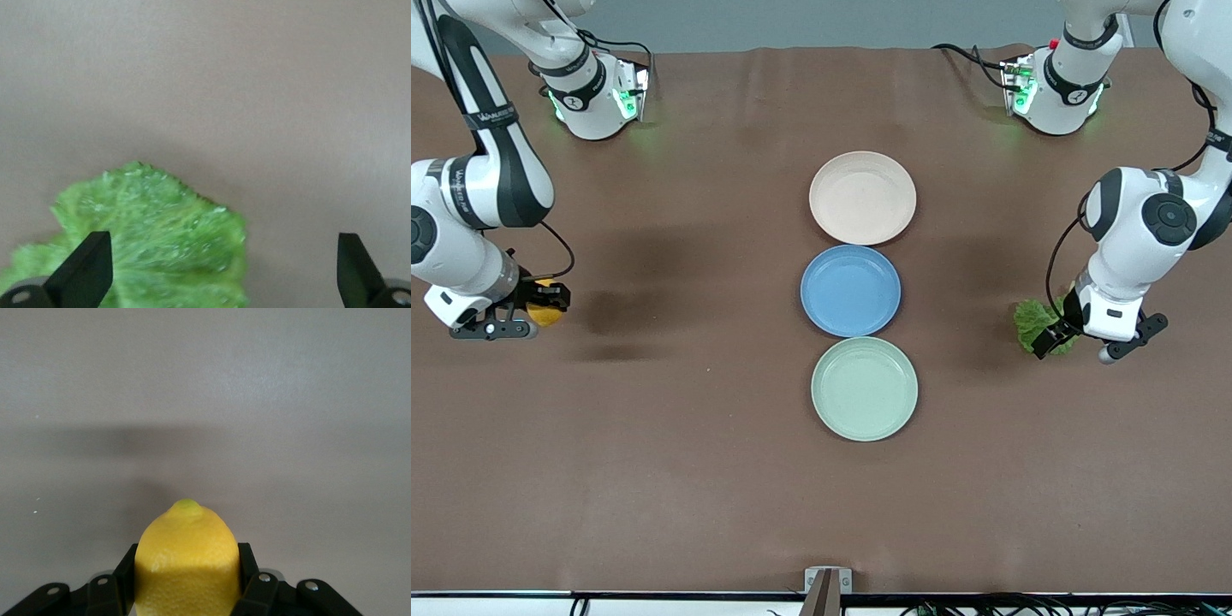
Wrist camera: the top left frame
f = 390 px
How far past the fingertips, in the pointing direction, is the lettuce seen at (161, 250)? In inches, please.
~2.5 inches
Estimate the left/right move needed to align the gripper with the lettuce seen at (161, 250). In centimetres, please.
left by 4.2 centimetres
